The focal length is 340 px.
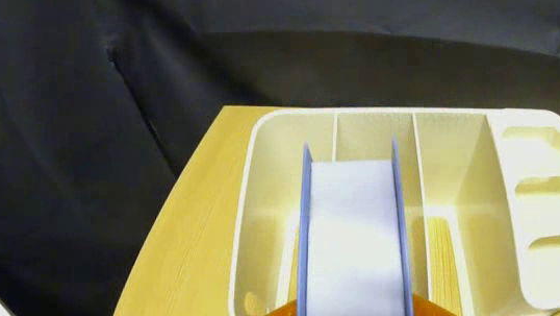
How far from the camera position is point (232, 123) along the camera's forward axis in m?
0.566

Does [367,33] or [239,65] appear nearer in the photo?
[367,33]

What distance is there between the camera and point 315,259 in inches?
4.84

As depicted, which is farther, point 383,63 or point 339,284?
point 383,63

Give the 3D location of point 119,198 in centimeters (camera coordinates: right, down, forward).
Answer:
(-38.8, 10.4, 71.5)

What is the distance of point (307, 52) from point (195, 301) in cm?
40.2

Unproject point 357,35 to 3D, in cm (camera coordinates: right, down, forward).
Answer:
(9.8, -18.8, 41.0)

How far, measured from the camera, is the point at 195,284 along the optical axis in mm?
367

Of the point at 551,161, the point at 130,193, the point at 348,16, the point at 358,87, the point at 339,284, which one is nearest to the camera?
the point at 339,284

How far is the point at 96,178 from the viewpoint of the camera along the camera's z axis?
25.86 inches

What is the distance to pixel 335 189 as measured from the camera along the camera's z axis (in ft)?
0.473

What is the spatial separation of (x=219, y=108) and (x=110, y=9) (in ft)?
0.997

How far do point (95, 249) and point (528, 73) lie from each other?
0.947 metres

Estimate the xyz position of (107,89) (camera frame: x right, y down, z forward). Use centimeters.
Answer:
(-36.9, -15.8, 61.1)

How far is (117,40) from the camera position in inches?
20.77

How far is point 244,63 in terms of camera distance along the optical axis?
503 mm

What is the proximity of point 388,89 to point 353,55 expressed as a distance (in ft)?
0.267

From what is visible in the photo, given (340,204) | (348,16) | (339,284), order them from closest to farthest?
(339,284) < (340,204) < (348,16)

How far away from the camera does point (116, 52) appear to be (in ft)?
1.811

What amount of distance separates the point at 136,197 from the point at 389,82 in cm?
64.0

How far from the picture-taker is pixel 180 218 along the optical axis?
17.85 inches

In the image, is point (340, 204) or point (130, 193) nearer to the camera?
point (340, 204)

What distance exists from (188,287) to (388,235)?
32.2cm
